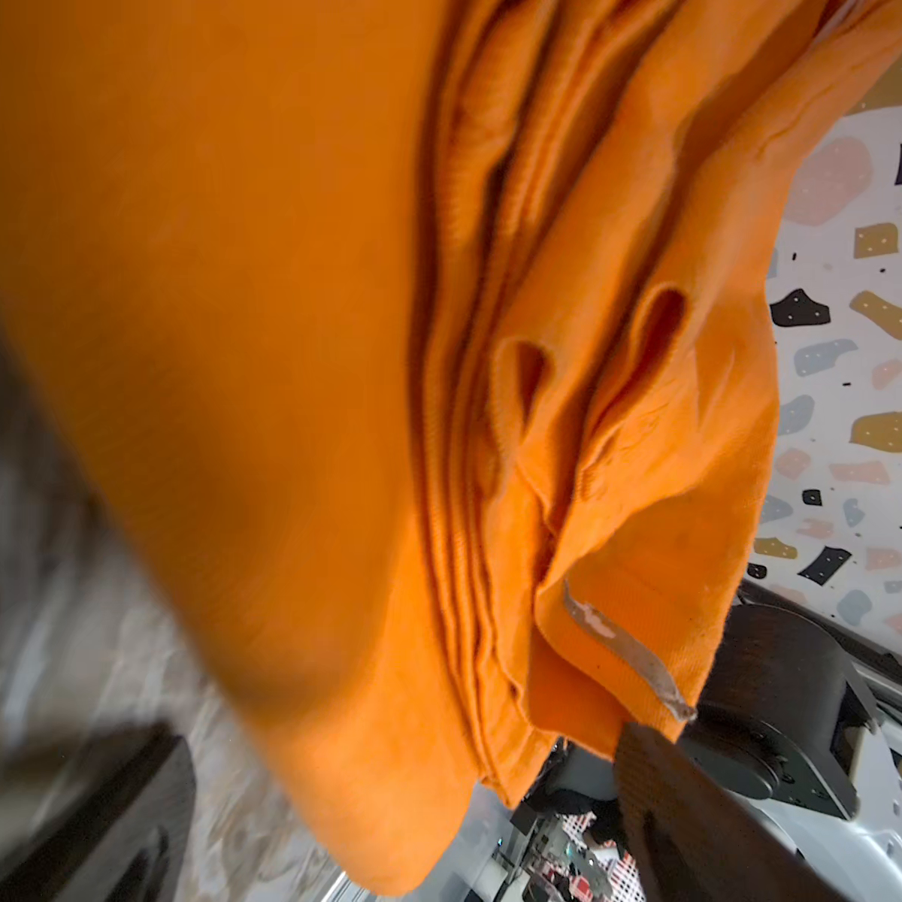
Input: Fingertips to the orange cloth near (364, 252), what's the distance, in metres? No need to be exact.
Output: 0.08 metres
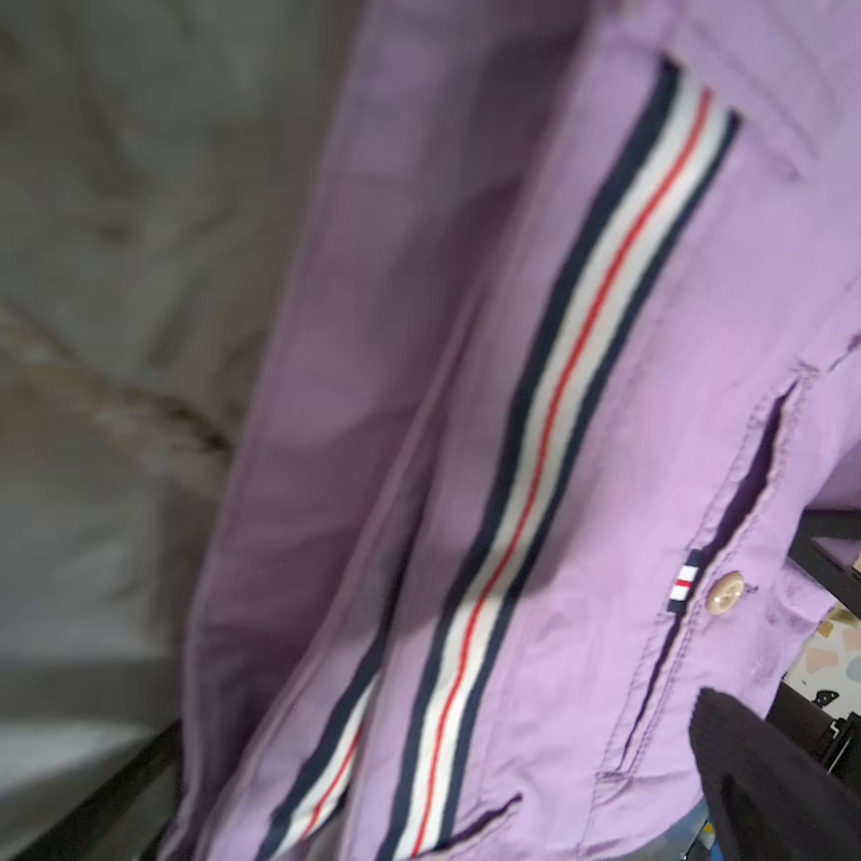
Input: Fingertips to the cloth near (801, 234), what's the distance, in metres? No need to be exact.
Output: 0.11 metres
